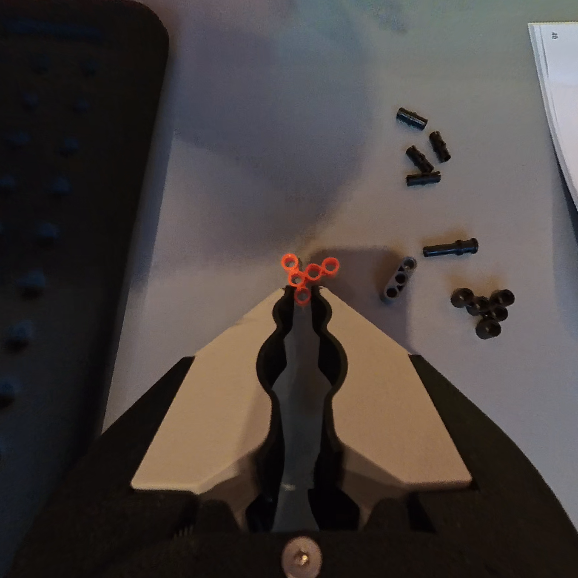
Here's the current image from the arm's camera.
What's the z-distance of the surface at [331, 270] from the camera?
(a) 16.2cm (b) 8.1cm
a
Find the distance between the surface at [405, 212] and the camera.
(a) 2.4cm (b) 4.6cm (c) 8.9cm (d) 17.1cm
d
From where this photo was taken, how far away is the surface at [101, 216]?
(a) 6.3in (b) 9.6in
a
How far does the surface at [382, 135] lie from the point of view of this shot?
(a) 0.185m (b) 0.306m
a
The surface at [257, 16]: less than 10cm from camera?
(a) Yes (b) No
b
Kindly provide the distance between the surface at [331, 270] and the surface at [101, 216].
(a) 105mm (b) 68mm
a
